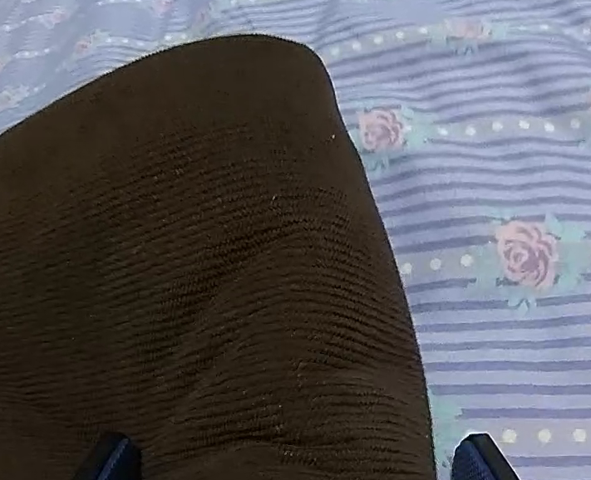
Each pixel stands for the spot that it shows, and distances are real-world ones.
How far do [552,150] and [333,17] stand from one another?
121 mm

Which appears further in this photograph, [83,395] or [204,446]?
[83,395]

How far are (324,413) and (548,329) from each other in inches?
2.70

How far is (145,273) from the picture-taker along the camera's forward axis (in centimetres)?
13.1

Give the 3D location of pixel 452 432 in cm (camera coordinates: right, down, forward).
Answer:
(4.1, 4.9, 12.1)

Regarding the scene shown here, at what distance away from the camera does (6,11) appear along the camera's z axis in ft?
1.597

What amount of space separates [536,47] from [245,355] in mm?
161

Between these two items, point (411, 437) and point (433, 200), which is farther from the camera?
point (433, 200)

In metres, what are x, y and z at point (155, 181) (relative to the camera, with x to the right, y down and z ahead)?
(-0.038, -0.016, 0.135)

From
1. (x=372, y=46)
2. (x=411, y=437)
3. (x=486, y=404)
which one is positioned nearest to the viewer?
(x=411, y=437)

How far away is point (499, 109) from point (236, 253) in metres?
0.110

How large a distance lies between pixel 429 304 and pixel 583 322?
0.045 metres

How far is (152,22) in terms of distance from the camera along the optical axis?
0.922 ft

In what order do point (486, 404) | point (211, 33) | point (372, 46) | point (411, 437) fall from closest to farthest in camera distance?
point (411, 437), point (486, 404), point (372, 46), point (211, 33)

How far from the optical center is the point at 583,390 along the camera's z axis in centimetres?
11.4

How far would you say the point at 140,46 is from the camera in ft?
0.887

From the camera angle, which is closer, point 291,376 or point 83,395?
point 291,376

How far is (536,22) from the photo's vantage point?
184 mm

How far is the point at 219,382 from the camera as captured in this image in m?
0.114

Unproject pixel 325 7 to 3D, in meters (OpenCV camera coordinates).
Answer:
(0.014, -0.112, 0.228)

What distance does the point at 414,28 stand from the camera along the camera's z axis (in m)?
0.202

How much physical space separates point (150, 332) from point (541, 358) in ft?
0.340

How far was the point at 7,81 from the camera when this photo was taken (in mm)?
330
